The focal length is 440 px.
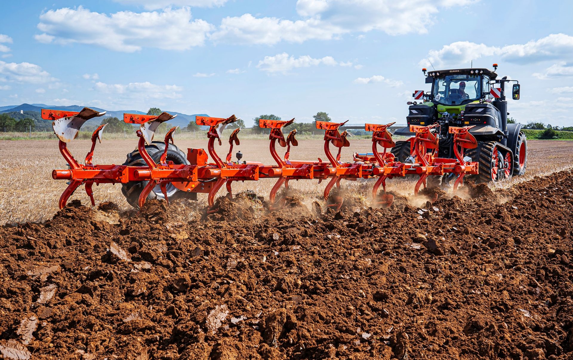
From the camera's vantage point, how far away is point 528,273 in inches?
147

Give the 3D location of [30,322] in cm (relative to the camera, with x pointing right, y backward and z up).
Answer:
(-147, -256, -82)

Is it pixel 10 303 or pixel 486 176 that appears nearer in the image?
pixel 10 303

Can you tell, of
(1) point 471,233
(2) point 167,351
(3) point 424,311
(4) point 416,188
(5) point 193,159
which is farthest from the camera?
(4) point 416,188

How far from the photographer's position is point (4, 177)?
917cm

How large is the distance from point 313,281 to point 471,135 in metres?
5.94

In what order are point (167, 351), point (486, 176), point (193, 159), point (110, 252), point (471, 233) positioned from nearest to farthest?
point (167, 351) → point (110, 252) → point (471, 233) → point (193, 159) → point (486, 176)

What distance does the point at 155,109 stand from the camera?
166 ft

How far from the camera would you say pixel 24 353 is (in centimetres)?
234

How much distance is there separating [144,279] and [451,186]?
7245mm

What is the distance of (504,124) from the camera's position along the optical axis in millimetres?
10719

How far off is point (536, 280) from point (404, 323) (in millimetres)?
1555

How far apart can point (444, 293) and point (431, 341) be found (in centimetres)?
75

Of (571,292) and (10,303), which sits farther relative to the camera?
(571,292)

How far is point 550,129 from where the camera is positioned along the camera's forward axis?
4784 centimetres

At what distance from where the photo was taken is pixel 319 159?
6.23m

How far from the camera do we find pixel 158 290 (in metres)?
3.00

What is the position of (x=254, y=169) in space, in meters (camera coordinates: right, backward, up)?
(-0.39, -5.36, 0.12)

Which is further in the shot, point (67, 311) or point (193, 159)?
point (193, 159)

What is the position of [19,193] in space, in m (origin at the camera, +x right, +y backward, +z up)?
(-4.23, -7.04, -0.22)

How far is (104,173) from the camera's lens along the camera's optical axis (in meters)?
4.41

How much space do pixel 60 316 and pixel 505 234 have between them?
4418 millimetres

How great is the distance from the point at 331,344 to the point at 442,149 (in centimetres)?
818
